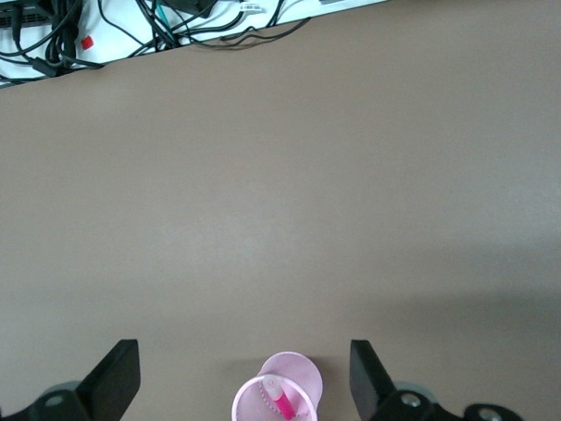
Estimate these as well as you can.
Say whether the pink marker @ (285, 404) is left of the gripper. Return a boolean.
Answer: false
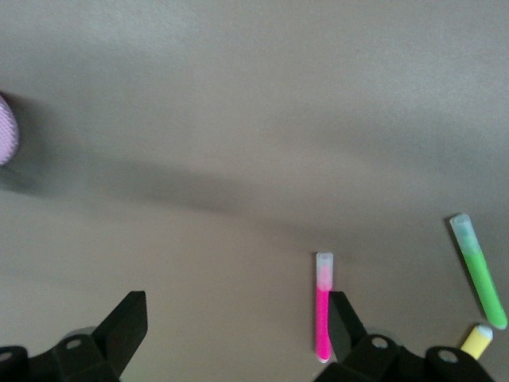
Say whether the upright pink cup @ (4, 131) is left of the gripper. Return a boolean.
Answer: true
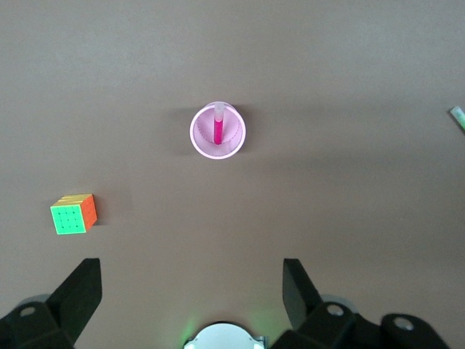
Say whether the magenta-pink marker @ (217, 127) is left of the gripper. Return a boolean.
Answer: false
